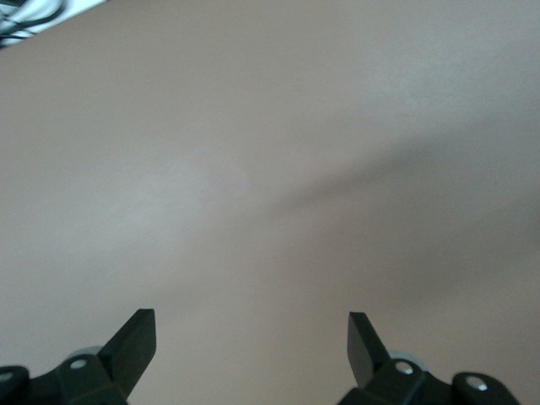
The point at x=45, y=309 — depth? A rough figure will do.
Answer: 458 millimeters.
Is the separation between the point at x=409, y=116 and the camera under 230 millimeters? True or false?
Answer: False.
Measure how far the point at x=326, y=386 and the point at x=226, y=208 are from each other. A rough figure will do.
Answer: 296 millimeters.
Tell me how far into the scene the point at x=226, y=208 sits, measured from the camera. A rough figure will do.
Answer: 439 millimeters.
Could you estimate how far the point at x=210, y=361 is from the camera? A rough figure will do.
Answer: 466 millimeters.
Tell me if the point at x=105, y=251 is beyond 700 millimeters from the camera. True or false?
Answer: False.
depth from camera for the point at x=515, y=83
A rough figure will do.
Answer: 417 millimeters.
